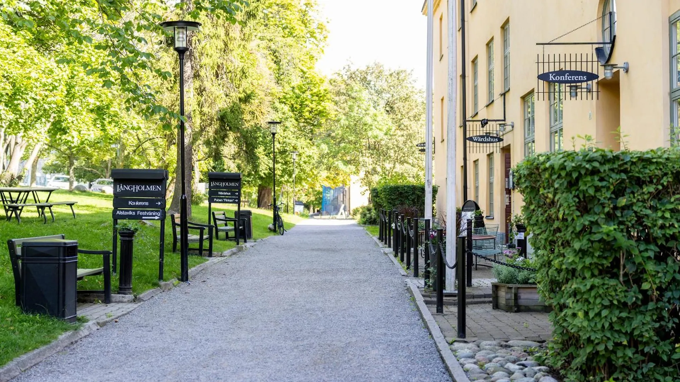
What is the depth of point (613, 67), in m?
9.703
